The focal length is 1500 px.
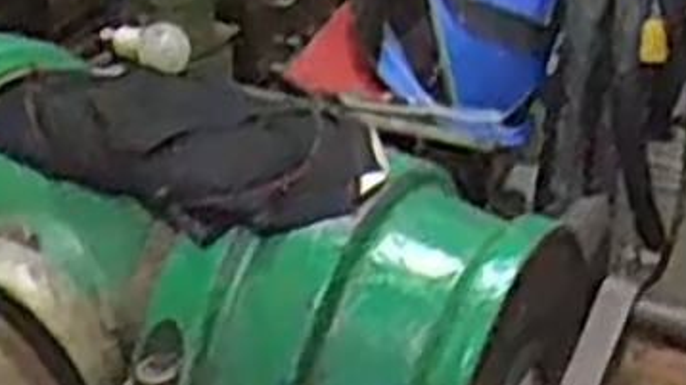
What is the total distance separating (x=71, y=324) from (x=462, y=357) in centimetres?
17.1

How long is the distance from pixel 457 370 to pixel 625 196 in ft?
4.723

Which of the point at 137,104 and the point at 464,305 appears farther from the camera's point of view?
the point at 137,104

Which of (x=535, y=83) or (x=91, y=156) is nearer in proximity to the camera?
(x=91, y=156)

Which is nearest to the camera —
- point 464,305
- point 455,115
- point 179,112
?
point 464,305

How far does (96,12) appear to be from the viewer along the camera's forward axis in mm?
2621

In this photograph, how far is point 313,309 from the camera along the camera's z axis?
63.9 centimetres

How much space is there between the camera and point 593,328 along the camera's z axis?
720 mm

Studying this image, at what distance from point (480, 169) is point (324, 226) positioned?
2.964ft

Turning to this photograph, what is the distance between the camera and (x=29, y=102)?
739 millimetres

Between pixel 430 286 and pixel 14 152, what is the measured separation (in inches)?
8.45

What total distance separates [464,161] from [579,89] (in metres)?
0.429

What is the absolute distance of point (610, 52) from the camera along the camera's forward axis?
1924 mm

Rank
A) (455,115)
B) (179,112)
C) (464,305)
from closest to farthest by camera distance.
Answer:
(464,305) < (179,112) < (455,115)

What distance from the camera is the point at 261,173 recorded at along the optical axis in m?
0.671

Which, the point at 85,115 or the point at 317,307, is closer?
the point at 317,307

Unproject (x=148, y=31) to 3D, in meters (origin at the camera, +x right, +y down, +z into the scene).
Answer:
(-0.308, -0.255, 2.393)

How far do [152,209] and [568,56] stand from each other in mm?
1330

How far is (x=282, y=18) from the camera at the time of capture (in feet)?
9.612

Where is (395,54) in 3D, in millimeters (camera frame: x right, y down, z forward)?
(67, -175, 1908)

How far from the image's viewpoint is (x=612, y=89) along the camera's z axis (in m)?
1.930

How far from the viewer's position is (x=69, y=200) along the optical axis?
70.3 cm

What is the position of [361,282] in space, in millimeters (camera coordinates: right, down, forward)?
(8, 39, 654)
